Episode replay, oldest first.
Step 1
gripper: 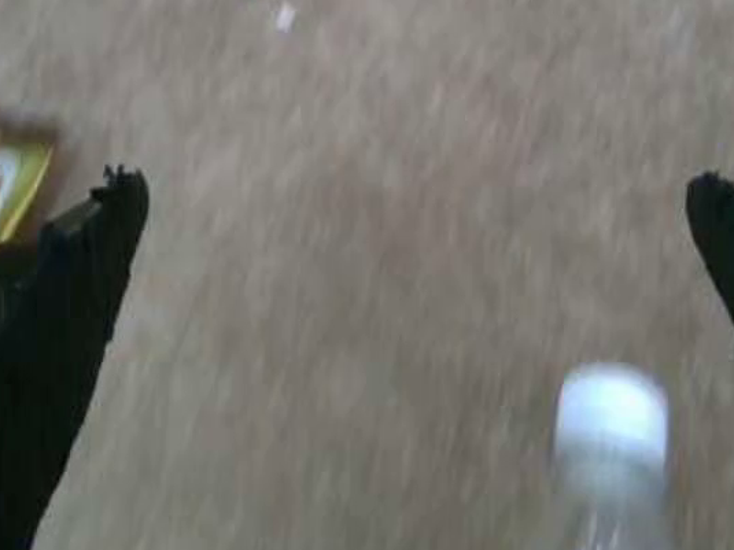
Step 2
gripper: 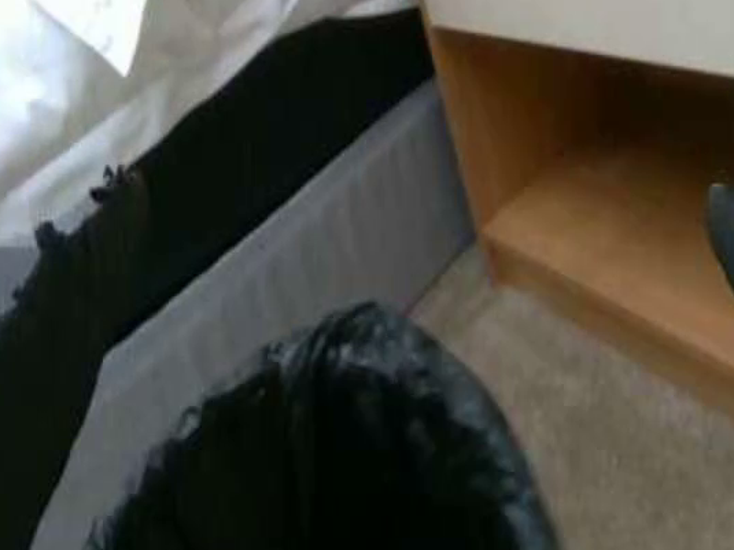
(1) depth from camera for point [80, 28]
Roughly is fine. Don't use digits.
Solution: fifty-four centimetres
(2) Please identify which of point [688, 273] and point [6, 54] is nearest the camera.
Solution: point [6, 54]
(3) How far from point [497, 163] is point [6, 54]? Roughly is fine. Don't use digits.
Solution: fifty-three centimetres
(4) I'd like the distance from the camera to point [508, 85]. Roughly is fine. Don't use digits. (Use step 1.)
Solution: twenty-nine centimetres
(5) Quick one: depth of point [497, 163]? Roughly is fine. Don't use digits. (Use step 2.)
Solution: eighty-one centimetres
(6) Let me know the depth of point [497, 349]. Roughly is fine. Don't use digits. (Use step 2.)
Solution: seventy-nine centimetres
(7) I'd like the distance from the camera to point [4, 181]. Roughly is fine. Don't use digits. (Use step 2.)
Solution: fifty-six centimetres
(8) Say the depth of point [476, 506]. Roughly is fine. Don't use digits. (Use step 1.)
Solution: twenty-three centimetres
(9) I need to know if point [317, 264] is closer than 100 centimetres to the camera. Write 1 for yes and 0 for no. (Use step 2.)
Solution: 1
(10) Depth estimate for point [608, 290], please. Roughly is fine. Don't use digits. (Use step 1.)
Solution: twenty-five centimetres
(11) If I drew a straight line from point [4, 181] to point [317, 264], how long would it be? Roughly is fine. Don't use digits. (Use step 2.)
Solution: thirty-three centimetres
